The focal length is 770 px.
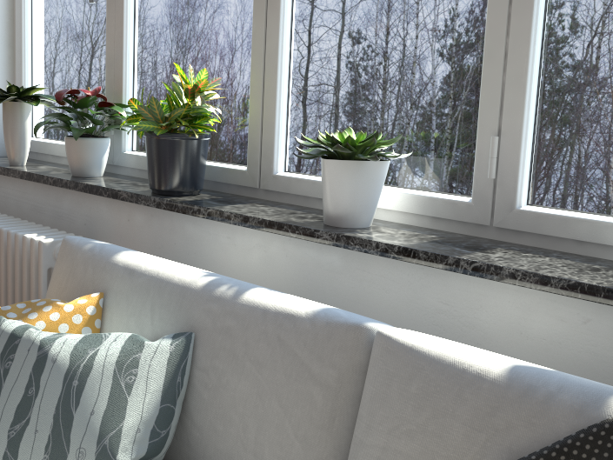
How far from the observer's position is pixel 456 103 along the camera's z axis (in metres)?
1.84

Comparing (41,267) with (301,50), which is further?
(41,267)

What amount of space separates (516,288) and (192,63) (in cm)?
141

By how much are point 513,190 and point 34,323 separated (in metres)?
1.11

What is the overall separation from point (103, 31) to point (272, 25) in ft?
3.02

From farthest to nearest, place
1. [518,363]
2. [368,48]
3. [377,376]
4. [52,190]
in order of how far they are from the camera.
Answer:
1. [52,190]
2. [368,48]
3. [377,376]
4. [518,363]

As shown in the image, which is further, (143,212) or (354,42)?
(143,212)

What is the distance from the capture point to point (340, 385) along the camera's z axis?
53.8 inches

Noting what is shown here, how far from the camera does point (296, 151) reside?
2.20 meters

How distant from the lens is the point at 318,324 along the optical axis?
4.66 ft

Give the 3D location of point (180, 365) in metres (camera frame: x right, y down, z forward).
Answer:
(-0.25, 0.27, 1.52)

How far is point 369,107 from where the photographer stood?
6.60 feet

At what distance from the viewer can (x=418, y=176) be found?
1927mm

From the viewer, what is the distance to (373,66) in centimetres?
199

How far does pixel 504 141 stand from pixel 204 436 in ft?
2.96

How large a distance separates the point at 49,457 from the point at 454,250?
0.88 metres

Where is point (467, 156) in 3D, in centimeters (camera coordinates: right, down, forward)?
(38, -17, 183)

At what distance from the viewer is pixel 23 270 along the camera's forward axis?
2.37 meters

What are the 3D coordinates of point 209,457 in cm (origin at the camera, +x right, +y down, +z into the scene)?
(-19, 44, 151)

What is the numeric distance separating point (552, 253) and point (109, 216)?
1385 mm

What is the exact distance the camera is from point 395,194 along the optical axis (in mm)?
1932

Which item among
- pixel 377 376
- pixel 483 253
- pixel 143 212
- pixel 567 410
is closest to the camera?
pixel 567 410

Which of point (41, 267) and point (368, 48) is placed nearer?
point (368, 48)
